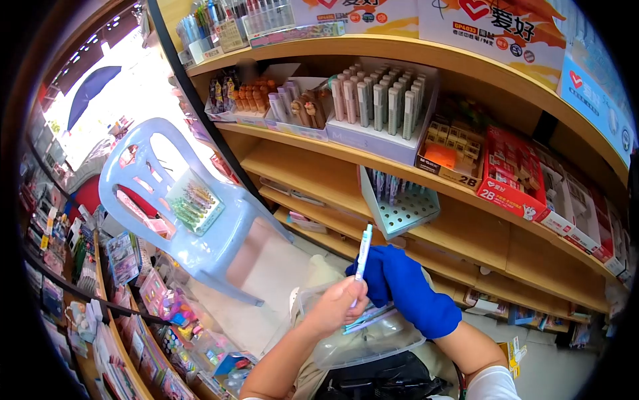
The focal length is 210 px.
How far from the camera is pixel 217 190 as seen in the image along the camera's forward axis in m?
0.743

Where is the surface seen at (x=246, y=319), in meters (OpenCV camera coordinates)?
(-0.425, 0.589, 0.828)

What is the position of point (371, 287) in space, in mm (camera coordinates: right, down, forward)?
(59, 129, 282)

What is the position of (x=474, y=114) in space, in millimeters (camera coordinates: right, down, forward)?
(307, -185, 333)

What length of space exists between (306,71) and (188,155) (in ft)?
1.861

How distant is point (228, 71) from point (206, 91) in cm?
12.9

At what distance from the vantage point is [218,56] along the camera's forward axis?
325mm

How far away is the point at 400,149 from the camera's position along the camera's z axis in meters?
0.293

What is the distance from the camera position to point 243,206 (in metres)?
0.666

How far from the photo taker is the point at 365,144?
324 mm

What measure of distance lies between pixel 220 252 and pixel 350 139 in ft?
1.797

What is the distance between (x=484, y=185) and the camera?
0.235 m

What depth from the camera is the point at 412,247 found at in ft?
2.018

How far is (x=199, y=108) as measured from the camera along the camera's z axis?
51.3cm

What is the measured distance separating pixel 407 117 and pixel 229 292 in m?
0.800

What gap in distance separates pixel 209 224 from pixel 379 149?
65.9 centimetres

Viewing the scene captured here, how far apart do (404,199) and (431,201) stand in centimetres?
7.1

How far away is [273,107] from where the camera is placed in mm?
391
